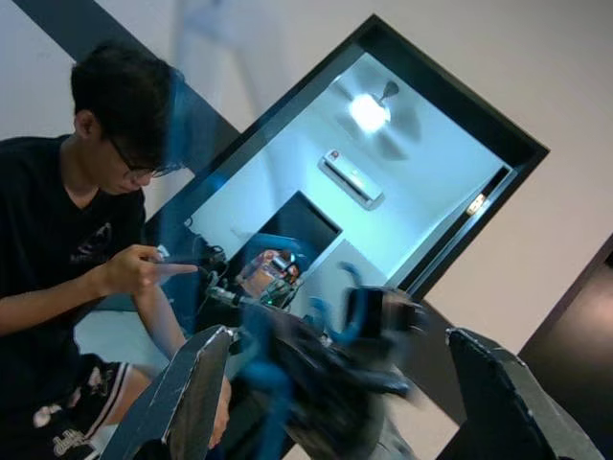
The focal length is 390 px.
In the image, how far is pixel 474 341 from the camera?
0.10 m

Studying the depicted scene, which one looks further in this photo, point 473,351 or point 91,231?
point 91,231

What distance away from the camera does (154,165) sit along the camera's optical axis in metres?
0.62

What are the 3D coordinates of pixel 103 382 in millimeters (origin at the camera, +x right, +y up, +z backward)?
(-453, -338, -852)

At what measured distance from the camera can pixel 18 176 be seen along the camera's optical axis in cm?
63.0

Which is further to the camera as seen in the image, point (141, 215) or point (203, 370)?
point (141, 215)

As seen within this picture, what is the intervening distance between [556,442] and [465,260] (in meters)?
1.16

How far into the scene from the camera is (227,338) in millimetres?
108

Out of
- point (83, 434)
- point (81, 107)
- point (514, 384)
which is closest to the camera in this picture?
point (514, 384)

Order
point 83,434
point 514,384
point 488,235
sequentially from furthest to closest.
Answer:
1. point 488,235
2. point 83,434
3. point 514,384

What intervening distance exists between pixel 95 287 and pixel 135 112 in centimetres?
29.7

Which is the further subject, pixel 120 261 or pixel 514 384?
pixel 120 261

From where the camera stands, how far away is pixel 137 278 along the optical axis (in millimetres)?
619

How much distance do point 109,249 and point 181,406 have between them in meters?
0.81

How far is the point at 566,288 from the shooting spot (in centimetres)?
112.2

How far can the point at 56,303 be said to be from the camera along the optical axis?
661 millimetres

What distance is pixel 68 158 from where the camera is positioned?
26.41 inches

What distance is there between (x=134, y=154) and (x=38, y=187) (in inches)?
8.16

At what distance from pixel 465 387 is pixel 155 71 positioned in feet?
2.01

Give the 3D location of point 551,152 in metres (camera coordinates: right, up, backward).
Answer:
(0.760, 0.240, -1.220)

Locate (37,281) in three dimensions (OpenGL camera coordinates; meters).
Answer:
(-0.511, -0.098, -0.728)

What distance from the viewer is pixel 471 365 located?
0.318 feet

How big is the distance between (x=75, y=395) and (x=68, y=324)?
0.501 ft
